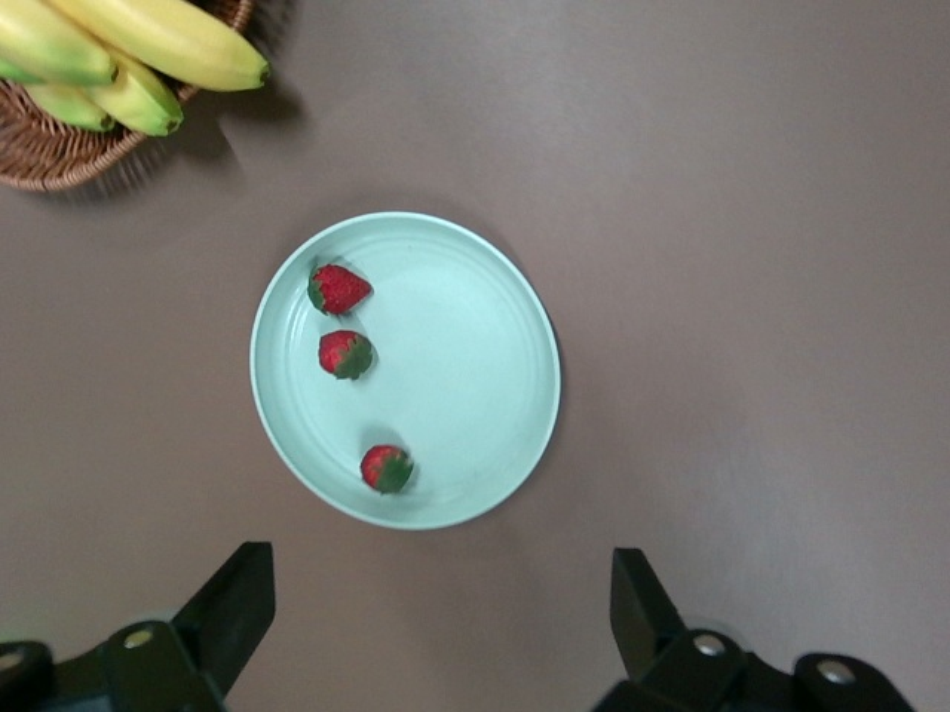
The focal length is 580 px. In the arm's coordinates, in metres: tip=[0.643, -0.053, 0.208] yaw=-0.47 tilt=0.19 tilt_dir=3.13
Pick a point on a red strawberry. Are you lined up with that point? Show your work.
Red strawberry: pixel (388, 463)
Going straight down, the gripper lands at: (519, 405)
Gap right in the picture ~ -0.081 m
Gap up in the picture ~ -0.035 m
Picture right, in the arm's axes = (cos(yaw), sin(yaw)) = (cos(-0.47), sin(-0.47)) = (0.892, -0.453)
Picture up, in the arm's axes = (-sin(yaw), cos(yaw)) = (0.453, 0.892)
Move = gap right * picture right + gap up * picture up = -0.081 * (0.892, -0.453) + (-0.035) * (0.453, 0.892) = (-0.088, 0.005) m
Target = tip + move = (0.643, -0.053) + (-0.088, 0.005) = (0.555, -0.048) m
Length of the move = sqrt((-0.088)**2 + 0.005**2) = 0.088 m
Lined up (within 0.02 m)? 0.088 >= 0.02, so no
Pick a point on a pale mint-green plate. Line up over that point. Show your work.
Pale mint-green plate: pixel (460, 389)
Going straight down, the gripper lands at: (519, 405)
Gap right in the picture ~ -0.037 m
Gap up in the picture ~ 0.009 m
Picture right, in the arm's axes = (cos(yaw), sin(yaw)) = (cos(-0.47), sin(-0.47)) = (0.892, -0.453)
Picture up, in the arm's axes = (-sin(yaw), cos(yaw)) = (0.453, 0.892)
Move = gap right * picture right + gap up * picture up = -0.037 * (0.892, -0.453) + 0.009 * (0.453, 0.892) = (-0.029, 0.025) m
Target = tip + move = (0.643, -0.053) + (-0.029, 0.025) = (0.614, -0.028) m
Length of the move = sqrt((-0.029)**2 + 0.025**2) = 0.038 m
Lined up before moving (within 0.02 m)? 0.038 >= 0.02, so no
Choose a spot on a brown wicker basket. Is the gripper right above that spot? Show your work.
Brown wicker basket: pixel (48, 155)
Going straight down, the gripper lands at: (519, 405)
Gap right in the picture ~ -0.315 m
Gap up in the picture ~ 0.167 m
Picture right, in the arm's axes = (cos(yaw), sin(yaw)) = (cos(-0.47), sin(-0.47)) = (0.892, -0.453)
Picture up, in the arm's axes = (-sin(yaw), cos(yaw)) = (0.453, 0.892)
Move = gap right * picture right + gap up * picture up = -0.315 * (0.892, -0.453) + 0.167 * (0.453, 0.892) = (-0.205, 0.292) m
Target = tip + move = (0.643, -0.053) + (-0.205, 0.292) = (0.438, 0.239) m
Length of the move = sqrt((-0.205)**2 + 0.292**2) = 0.357 m
Lined up (within 0.02 m)? 0.357 >= 0.02, so no
